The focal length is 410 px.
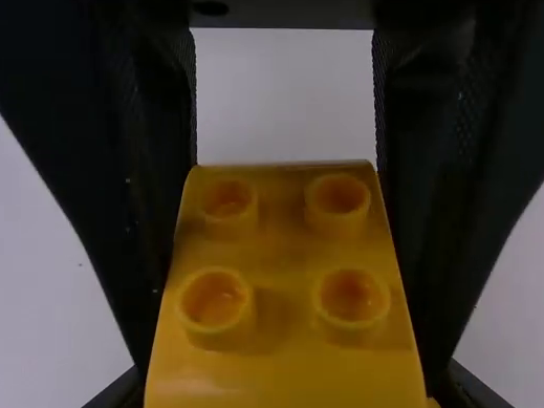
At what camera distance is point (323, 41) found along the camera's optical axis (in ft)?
0.70

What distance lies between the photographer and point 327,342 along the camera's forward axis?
0.05m

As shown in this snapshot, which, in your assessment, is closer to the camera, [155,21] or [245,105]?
[155,21]

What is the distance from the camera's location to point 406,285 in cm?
6.9

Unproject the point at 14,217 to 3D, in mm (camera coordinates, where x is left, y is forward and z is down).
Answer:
(90, 147, 5)

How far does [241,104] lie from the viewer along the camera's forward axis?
18.1 cm

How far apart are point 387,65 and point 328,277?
4.6 centimetres

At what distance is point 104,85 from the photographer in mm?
47

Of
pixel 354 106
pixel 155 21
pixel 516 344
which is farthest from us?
pixel 354 106

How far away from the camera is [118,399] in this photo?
0.219 feet

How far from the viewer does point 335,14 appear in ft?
0.27

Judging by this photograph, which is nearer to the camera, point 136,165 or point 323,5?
point 136,165

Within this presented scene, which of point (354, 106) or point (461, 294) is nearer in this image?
point (461, 294)

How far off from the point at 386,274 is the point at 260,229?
0.070ft

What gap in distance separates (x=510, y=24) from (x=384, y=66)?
4.1cm

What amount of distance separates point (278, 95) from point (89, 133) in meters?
0.14

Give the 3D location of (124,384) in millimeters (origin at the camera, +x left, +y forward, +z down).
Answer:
(26, 71, 32)

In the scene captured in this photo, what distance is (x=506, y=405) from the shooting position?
6.1 cm

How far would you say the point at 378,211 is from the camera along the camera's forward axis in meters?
0.07

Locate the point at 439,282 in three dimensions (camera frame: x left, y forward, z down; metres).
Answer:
(-0.025, 0.059, 0.012)

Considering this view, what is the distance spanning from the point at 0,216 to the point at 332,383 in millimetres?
142

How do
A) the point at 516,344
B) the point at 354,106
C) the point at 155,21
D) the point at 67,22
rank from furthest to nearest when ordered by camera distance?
the point at 354,106 > the point at 516,344 > the point at 155,21 > the point at 67,22

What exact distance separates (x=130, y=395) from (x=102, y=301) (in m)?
0.06
